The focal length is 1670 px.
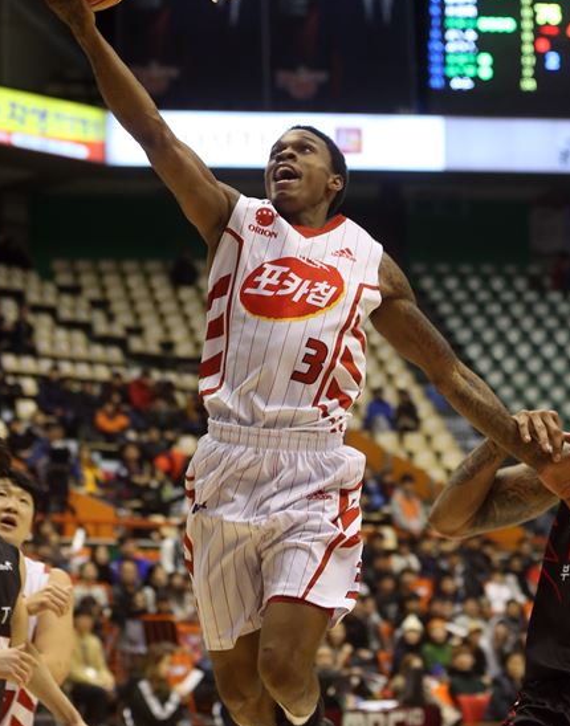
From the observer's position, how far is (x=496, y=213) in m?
28.6

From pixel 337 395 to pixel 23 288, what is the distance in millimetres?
19834

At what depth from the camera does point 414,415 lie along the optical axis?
24073 mm

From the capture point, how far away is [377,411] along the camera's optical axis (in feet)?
78.5

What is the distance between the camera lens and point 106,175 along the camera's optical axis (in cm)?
2636

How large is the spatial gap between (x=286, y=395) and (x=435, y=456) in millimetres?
18772

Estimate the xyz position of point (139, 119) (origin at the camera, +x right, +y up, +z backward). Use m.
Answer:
(-0.44, 0.73, -5.03)

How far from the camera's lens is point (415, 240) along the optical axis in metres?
28.4

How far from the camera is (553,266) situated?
27.5m

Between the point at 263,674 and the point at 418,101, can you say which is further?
the point at 418,101

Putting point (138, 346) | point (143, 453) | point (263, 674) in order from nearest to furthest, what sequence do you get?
point (263, 674), point (143, 453), point (138, 346)

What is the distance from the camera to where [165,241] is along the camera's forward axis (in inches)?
1115

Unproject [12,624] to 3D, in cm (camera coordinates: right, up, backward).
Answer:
(-91, -88, -560)

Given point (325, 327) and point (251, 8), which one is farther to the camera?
point (251, 8)

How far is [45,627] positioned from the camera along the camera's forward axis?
244 inches

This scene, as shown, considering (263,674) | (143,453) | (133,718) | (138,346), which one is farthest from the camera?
(138,346)

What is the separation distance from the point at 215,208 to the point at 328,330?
1.73ft

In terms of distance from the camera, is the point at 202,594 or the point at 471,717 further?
the point at 471,717

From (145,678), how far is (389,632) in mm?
4154

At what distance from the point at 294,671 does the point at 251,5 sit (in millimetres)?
19452

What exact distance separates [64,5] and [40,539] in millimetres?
10984

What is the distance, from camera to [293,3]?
2344cm

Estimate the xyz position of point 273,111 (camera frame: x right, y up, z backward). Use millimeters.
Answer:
(-155, 3459, -23109)
